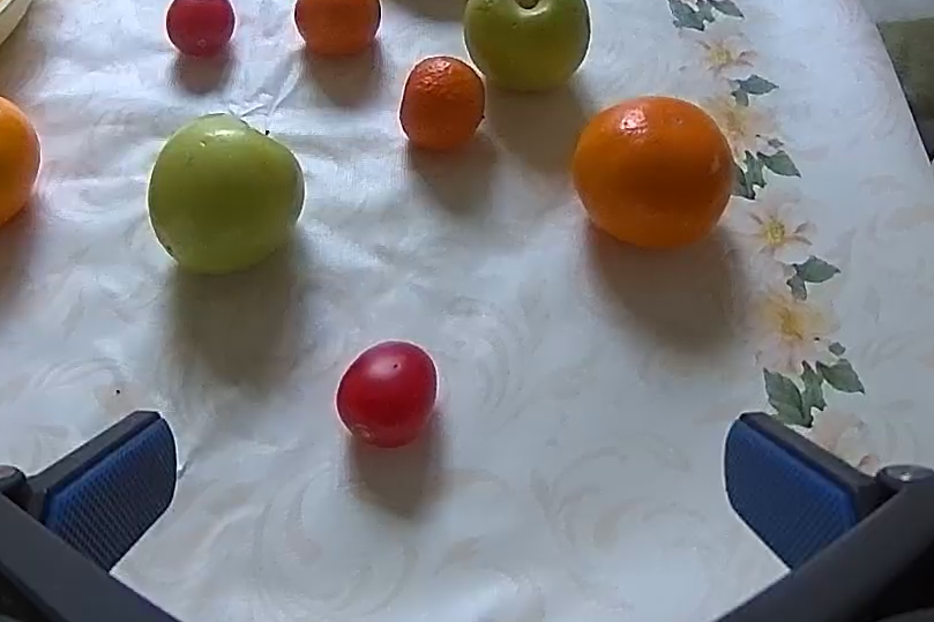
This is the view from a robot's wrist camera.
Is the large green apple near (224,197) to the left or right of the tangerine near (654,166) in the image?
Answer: left
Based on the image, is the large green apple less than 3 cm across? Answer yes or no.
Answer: no
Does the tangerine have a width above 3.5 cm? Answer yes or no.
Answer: yes
